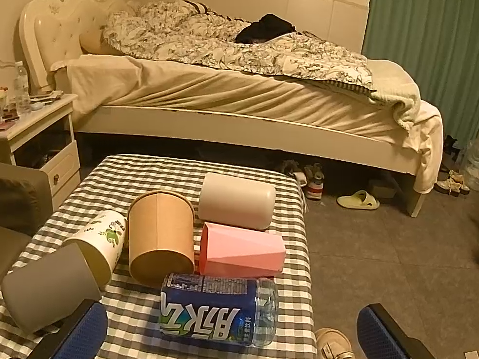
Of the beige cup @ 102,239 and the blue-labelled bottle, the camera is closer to the blue-labelled bottle.
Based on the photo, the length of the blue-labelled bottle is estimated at 106 mm.
